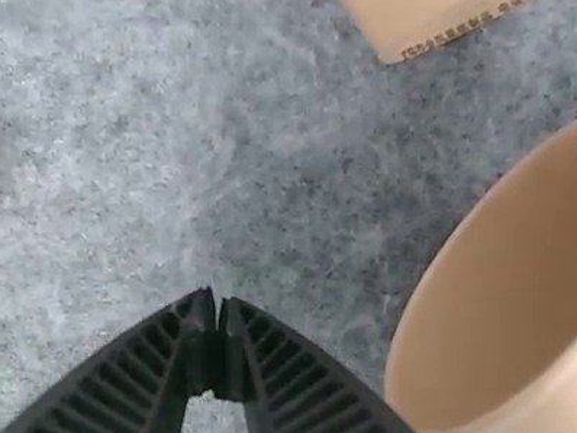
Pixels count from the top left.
The depth of the spot at pixel x=50, y=209 is 16.5 cm.
The spot at pixel x=337, y=297 sits 16.2 cm from the camera.
Ranking the spot at pixel x=505, y=403 and the spot at pixel x=470, y=64 by depth, the farther comes out as the spot at pixel x=470, y=64.
